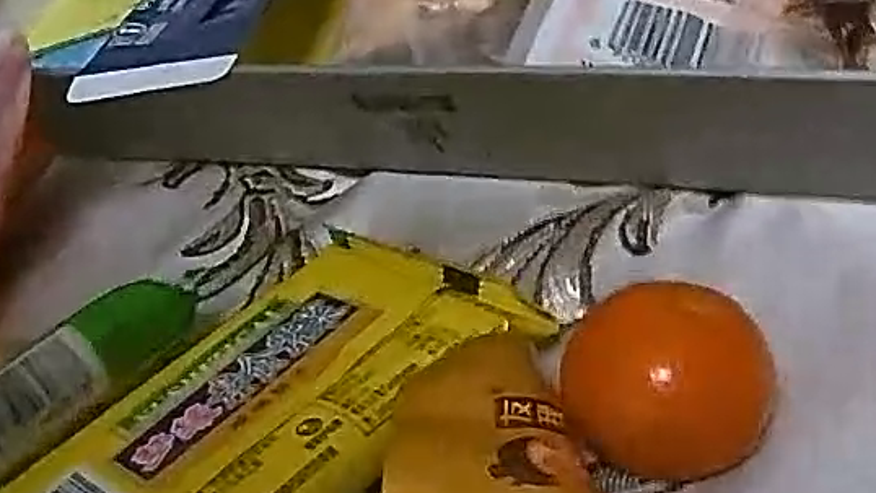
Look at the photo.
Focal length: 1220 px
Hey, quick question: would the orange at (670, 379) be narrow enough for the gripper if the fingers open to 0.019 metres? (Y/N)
N
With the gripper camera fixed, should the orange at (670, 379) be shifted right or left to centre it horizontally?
left
